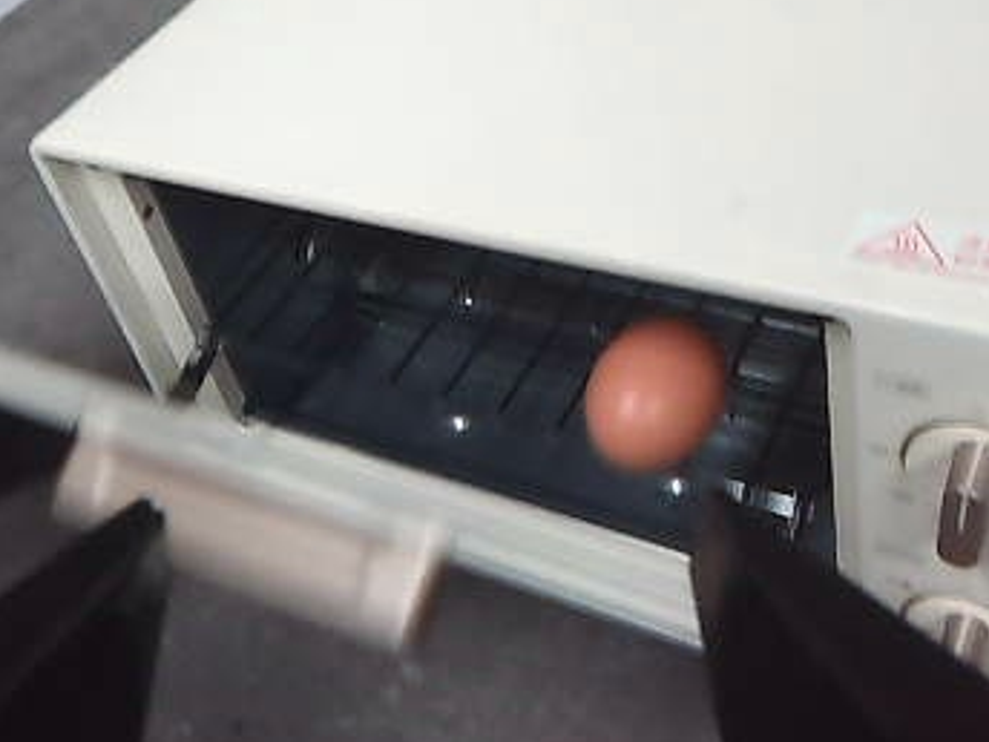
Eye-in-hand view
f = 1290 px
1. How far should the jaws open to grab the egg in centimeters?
4.6 centimeters
